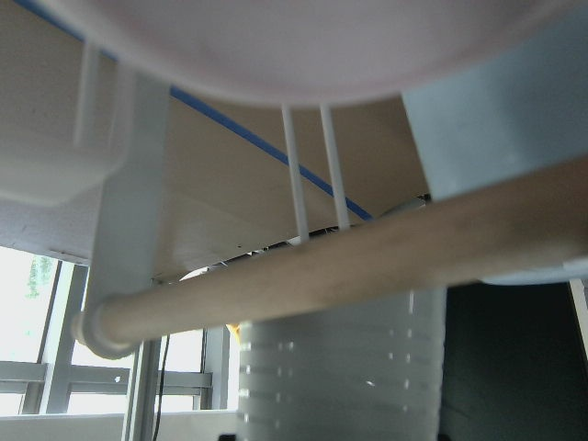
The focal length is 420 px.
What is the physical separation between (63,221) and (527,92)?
48.1 centimetres

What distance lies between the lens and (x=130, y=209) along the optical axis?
0.448ft

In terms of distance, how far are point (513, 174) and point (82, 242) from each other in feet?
1.73

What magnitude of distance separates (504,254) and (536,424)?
1.386 ft

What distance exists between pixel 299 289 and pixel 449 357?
0.46 m

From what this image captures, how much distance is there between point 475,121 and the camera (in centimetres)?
10.4

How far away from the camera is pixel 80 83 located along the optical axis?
0.27 metres

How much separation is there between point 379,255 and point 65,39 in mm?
248

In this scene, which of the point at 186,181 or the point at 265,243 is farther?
the point at 265,243

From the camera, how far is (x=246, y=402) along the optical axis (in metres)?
0.12

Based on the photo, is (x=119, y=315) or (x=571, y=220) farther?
(x=119, y=315)

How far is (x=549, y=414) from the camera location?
1.247 ft

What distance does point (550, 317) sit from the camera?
407 mm

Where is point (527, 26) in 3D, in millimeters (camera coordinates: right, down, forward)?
(34, -28, 62)

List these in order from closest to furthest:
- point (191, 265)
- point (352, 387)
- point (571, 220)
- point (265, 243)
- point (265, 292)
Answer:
point (571, 220) → point (265, 292) → point (352, 387) → point (265, 243) → point (191, 265)

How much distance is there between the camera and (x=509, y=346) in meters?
0.43

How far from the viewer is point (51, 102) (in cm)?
28.7

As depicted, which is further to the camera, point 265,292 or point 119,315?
point 119,315

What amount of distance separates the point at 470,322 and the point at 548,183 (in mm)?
461

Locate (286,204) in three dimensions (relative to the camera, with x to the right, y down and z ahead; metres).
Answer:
(-0.009, -0.015, 0.437)

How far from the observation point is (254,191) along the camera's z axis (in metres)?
0.41

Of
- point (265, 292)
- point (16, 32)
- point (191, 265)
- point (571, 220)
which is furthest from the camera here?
point (191, 265)

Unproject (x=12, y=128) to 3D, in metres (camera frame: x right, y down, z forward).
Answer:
(-0.208, -0.067, 0.312)
